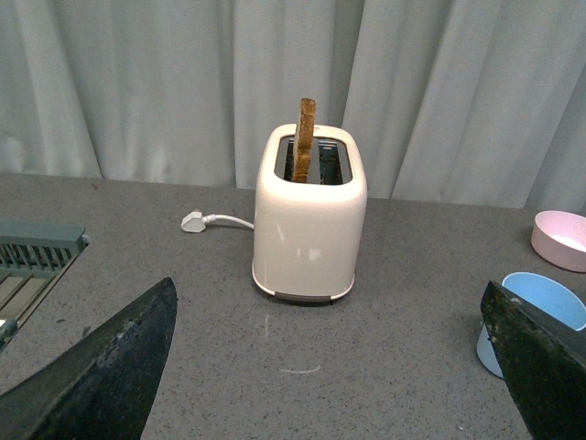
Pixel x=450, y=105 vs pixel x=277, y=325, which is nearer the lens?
pixel x=277, y=325
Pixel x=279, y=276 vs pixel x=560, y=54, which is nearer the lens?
pixel x=279, y=276
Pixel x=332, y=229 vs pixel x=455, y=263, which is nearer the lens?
pixel x=332, y=229
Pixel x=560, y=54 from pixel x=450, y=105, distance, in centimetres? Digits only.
17.1
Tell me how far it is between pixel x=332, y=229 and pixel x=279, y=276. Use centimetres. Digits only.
9.2
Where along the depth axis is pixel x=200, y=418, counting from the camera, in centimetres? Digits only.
34.2
